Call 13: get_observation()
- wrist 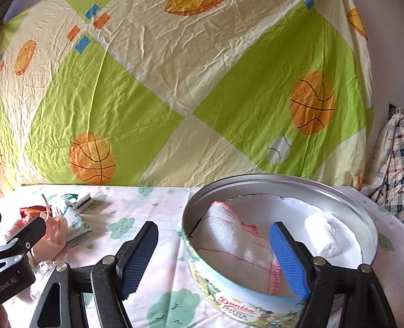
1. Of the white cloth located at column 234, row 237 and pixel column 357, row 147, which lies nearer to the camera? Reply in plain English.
The white cloth located at column 234, row 237, I think.
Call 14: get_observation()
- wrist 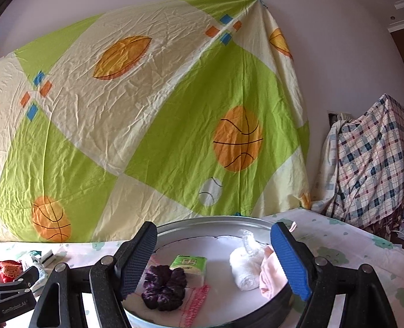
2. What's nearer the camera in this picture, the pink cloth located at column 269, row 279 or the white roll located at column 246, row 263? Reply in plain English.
The pink cloth sits closer.
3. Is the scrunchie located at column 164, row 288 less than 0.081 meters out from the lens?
no
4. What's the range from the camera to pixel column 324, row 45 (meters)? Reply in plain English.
0.498 meters from the camera.
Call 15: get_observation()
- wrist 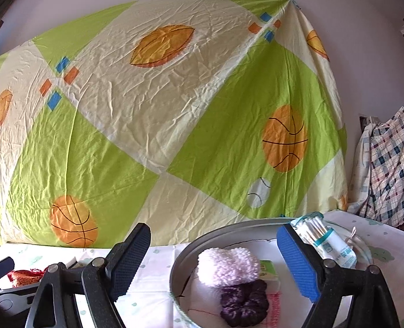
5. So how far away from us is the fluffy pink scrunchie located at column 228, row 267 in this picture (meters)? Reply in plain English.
The fluffy pink scrunchie located at column 228, row 267 sits about 0.152 meters away.
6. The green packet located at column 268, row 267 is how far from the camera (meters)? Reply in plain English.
Somewhere near 0.203 meters.
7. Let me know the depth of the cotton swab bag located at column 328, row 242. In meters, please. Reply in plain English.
0.174 meters from the camera.
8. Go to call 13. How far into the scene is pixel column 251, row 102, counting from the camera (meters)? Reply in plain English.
0.368 meters, roughly.
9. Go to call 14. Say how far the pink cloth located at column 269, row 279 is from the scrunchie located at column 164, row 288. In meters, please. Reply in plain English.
Estimated: 0.128 meters.
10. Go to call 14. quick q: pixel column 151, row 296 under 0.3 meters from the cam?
yes
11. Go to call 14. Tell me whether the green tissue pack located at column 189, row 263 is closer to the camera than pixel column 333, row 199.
yes
